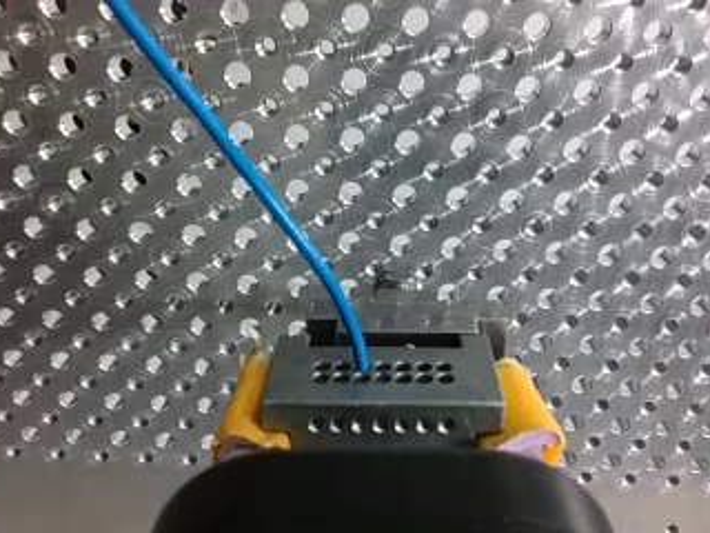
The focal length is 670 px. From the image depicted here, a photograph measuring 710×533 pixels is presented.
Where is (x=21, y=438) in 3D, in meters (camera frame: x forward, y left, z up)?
(0.305, 0.151, -0.078)

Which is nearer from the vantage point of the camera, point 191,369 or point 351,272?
point 351,272

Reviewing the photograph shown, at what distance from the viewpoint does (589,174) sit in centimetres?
24.4

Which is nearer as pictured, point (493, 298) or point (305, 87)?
point (305, 87)

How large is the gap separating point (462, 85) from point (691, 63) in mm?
77

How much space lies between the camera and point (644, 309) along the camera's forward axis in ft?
0.87

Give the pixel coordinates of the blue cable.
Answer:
[236, 156]

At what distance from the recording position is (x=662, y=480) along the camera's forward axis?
0.30 metres

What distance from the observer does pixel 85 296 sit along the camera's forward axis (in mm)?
274

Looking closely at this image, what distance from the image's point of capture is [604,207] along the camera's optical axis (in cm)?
24.8

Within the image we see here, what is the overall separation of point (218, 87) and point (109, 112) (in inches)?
1.59

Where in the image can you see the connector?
(382,385)

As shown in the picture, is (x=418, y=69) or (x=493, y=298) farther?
(x=493, y=298)

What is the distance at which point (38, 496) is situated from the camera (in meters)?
0.32

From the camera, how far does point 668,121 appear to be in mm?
236

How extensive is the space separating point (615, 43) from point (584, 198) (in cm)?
5.4

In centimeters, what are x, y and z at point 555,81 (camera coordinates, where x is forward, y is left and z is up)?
(23.1, -6.9, 6.4)

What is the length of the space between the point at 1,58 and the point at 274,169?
0.10 m

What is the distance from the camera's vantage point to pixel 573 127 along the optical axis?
237mm
